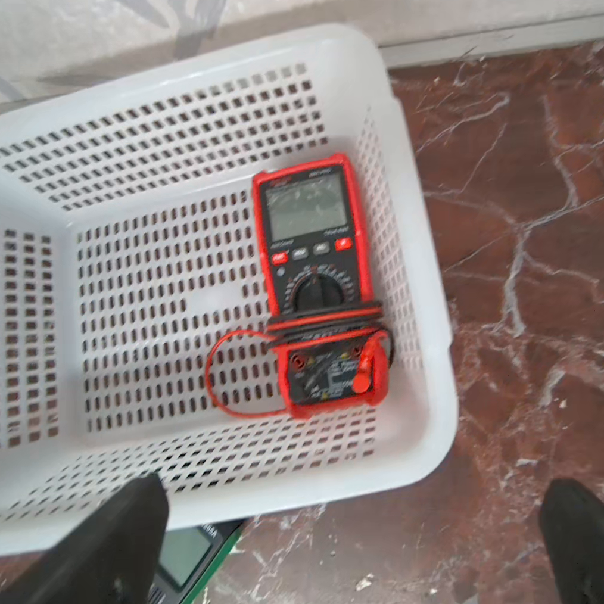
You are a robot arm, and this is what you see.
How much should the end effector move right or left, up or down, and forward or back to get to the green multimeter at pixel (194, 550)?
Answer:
11.5 cm to the left / 21.9 cm down / 11.4 cm forward
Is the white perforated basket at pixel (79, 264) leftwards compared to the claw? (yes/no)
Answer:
yes
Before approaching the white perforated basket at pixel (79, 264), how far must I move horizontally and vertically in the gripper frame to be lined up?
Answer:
25.2 cm to the left / 7.7 cm down
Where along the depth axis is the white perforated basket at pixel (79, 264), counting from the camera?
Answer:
37.1 cm
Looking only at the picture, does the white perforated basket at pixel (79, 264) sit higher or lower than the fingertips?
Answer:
higher
